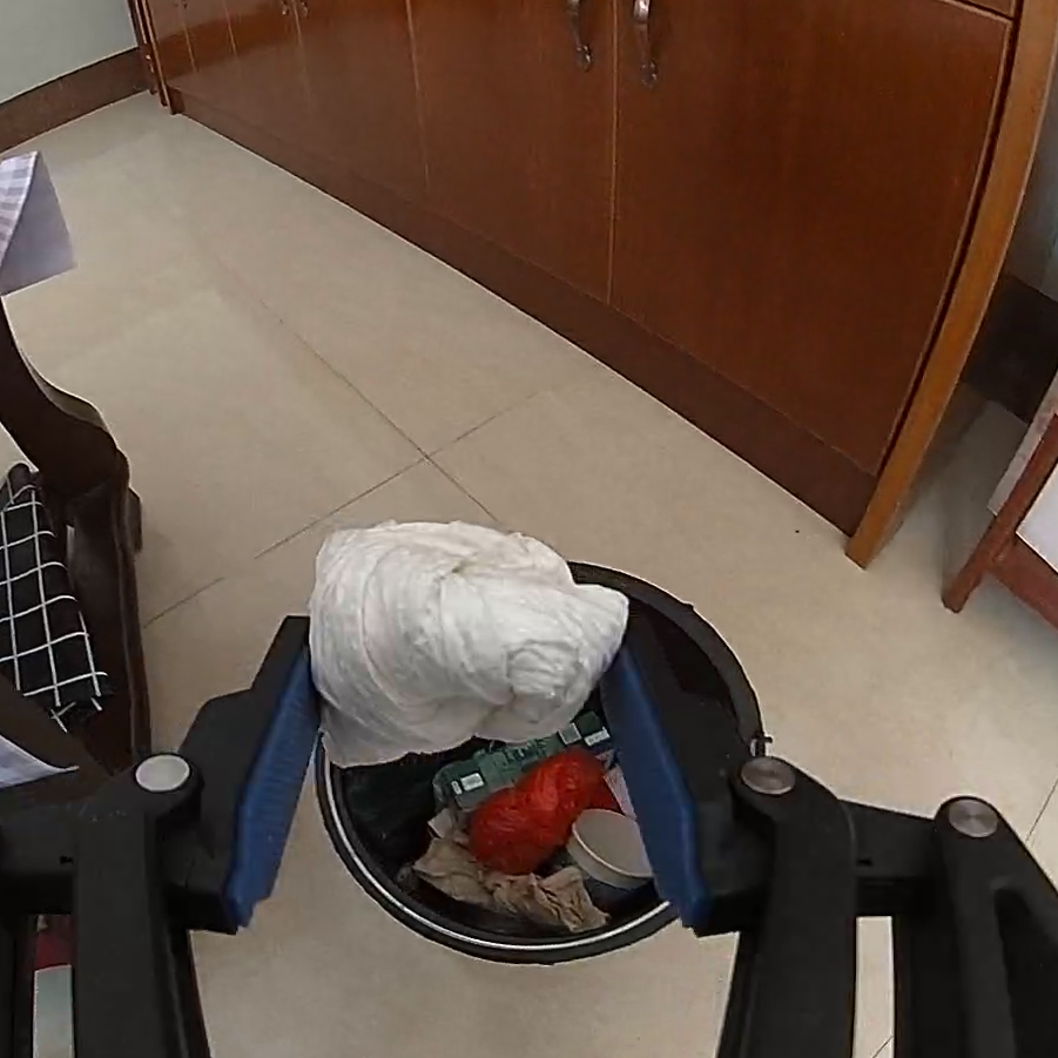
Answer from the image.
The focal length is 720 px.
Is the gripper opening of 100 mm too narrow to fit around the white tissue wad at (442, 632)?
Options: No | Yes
No
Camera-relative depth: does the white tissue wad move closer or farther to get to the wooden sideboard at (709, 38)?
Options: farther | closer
farther
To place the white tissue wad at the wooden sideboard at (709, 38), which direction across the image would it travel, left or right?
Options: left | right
right
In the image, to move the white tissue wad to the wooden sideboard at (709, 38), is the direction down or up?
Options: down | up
up
